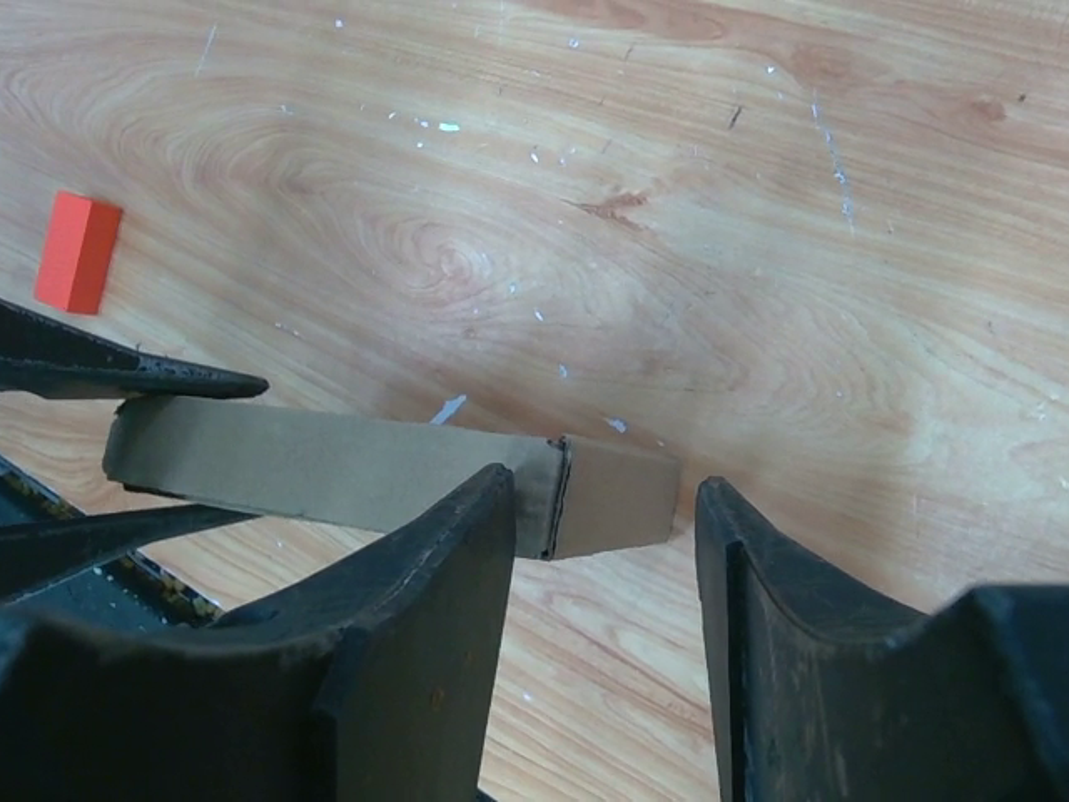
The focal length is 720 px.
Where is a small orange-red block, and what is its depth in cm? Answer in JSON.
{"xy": [81, 234], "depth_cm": 30.8}
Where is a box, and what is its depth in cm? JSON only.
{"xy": [318, 466], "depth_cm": 16.9}
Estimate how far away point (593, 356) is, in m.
0.237
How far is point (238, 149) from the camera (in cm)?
29.4
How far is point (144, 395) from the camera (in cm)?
18.8
